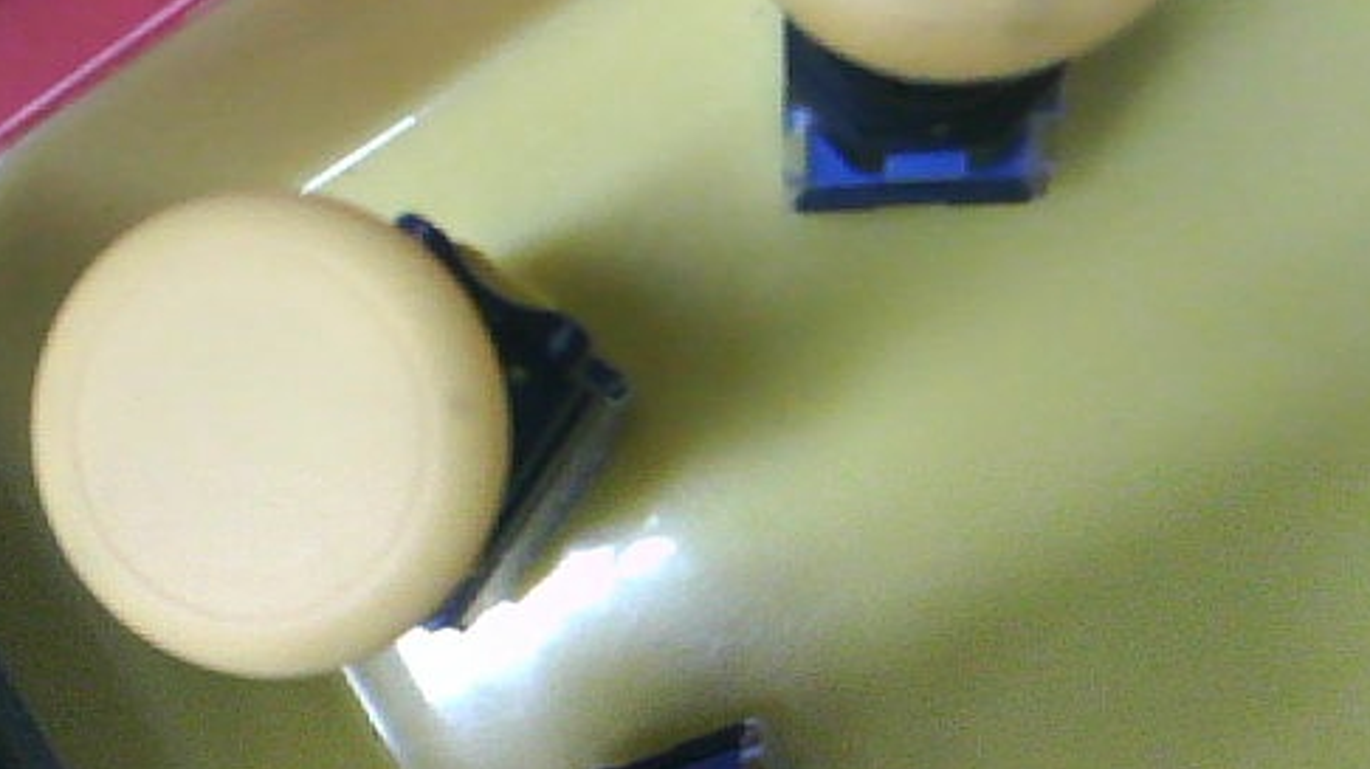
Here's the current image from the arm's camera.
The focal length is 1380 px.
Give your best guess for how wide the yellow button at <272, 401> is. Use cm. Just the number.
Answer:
3.9
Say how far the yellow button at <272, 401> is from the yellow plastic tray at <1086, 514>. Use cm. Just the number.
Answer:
10.8
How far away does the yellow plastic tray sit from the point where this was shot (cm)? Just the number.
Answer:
17.5
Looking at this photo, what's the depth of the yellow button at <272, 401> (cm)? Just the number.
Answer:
11.0
